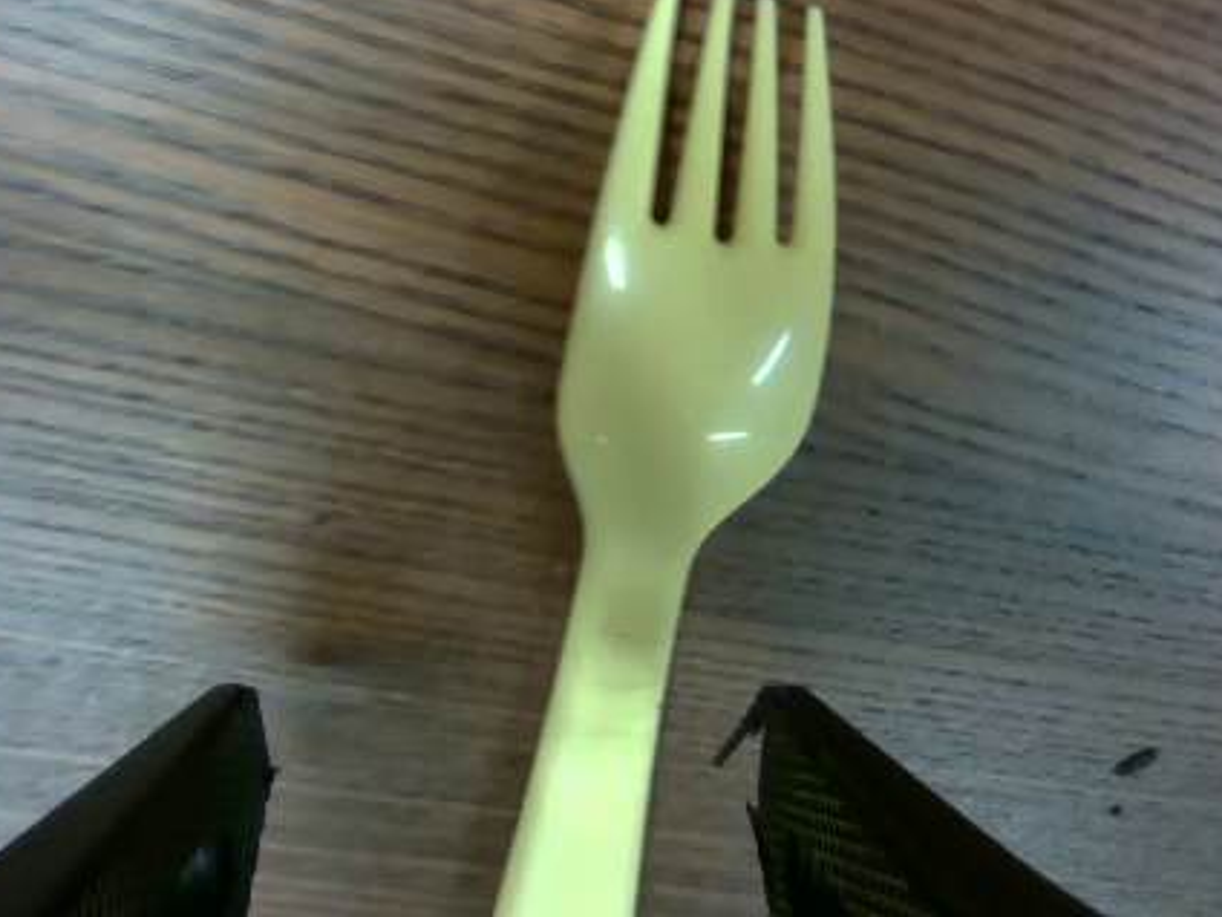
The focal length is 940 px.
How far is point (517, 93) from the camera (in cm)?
9.4
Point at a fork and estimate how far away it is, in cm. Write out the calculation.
Location: (698, 335)
Opposite edges: (559, 437), (772, 474)
Span in the image = √((772 - 559)² + (474 - 437)²) = 216 px
True span ≈ 2.3 cm
Depth = focal length · true span / span in the image = 940 · 2.3 / 216 = 10.0 cm
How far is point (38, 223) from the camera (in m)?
0.094
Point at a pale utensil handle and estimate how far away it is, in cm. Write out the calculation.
Location: (577, 855)
Opposite edges: (545, 724), (656, 742)
Span in the image = √((656 - 545)² + (742 - 724)²) = 112 px
True span ≈ 1.4 cm
Depth = focal length · true span / span in the image = 940 · 1.4 / 112 = 11.8 cm
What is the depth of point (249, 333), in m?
0.099
